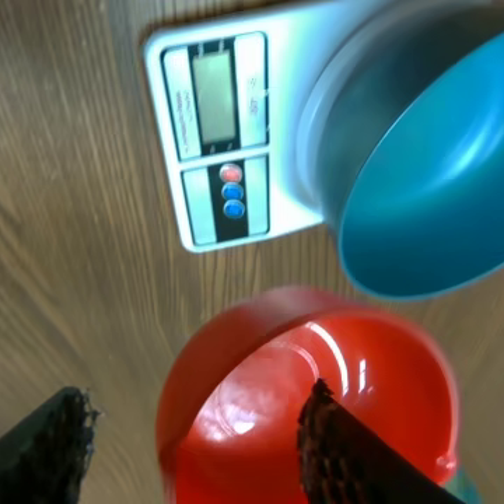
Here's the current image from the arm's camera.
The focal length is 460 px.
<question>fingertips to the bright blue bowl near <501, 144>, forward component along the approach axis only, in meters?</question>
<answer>0.219 meters</answer>
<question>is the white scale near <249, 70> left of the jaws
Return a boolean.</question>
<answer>false</answer>
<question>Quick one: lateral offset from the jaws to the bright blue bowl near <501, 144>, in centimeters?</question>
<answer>19.2 centimeters to the right</answer>
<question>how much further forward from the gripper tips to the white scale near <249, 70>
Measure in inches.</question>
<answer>7.4 inches</answer>
